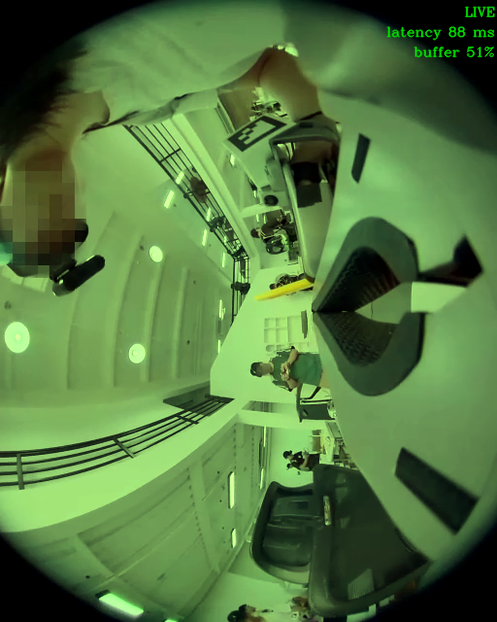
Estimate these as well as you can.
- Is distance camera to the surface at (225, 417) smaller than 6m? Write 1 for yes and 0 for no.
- 1
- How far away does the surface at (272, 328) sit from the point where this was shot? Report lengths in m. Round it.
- 3.9m.
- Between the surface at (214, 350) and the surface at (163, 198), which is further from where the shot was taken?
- The surface at (214, 350).
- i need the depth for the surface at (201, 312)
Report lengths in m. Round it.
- 7.1m.
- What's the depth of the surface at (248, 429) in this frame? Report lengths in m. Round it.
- 3.6m.
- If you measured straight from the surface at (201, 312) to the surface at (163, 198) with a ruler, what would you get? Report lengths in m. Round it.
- 5.3m.
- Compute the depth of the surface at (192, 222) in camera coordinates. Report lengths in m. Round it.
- 6.0m.
